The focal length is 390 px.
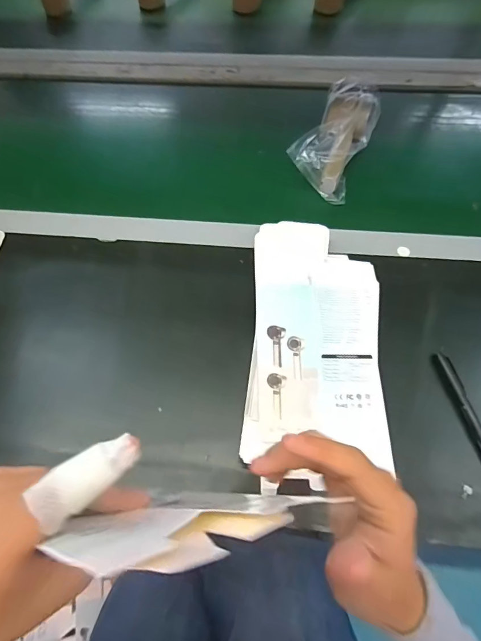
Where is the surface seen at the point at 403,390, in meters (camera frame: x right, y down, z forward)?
(0.169, 0.072, 0.424)

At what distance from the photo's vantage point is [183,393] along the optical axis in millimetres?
422

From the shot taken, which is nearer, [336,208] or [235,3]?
[336,208]

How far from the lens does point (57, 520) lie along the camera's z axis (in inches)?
6.22

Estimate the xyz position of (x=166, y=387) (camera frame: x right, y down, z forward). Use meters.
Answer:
(-0.082, 0.071, 0.421)

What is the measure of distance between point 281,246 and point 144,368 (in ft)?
0.673

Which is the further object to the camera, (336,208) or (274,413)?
(336,208)

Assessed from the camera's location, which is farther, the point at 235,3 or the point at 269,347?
the point at 235,3

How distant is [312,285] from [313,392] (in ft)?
0.380

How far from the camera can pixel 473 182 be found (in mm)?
557

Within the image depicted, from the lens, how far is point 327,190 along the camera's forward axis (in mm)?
529

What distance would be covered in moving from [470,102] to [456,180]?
7.03 inches

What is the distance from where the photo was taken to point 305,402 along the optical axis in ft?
1.228

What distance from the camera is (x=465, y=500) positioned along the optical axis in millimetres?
387

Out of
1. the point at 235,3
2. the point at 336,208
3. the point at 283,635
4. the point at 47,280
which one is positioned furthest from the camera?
the point at 235,3

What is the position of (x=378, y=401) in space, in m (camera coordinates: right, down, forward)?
(0.126, 0.074, 0.375)

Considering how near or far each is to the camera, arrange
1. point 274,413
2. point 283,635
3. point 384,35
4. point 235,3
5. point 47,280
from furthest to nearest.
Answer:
point 384,35
point 235,3
point 47,280
point 283,635
point 274,413

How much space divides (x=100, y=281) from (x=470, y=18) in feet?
3.408

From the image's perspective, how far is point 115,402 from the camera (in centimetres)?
40.1

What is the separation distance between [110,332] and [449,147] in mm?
555

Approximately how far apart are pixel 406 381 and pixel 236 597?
0.289 m

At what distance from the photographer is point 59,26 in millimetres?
757

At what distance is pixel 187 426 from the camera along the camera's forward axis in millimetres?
407
